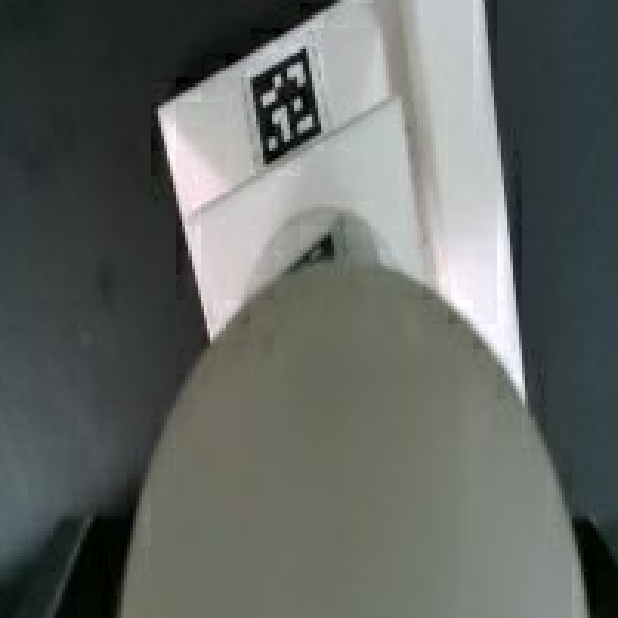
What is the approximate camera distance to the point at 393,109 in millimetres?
120

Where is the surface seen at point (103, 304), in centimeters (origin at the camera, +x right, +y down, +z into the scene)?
(-7.9, -0.1, 18.7)

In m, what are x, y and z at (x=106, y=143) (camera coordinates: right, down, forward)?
(-0.074, -0.034, 0.177)

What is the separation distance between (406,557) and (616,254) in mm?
176

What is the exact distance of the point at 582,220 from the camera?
0.636 feet

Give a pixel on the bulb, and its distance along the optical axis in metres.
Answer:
(341, 449), 0.067 metres

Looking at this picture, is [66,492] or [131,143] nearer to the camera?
[131,143]

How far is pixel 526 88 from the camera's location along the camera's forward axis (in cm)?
18.3

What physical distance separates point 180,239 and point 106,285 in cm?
3.0

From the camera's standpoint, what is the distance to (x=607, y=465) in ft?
0.702

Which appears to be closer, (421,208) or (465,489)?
(465,489)

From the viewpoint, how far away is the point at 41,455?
197 millimetres

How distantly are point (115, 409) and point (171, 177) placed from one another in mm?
58

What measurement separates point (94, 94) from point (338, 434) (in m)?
0.143

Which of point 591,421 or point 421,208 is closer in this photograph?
point 421,208

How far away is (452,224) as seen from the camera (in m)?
0.158

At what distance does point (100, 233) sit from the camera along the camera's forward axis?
0.598 feet

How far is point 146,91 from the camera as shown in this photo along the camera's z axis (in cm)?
17.4
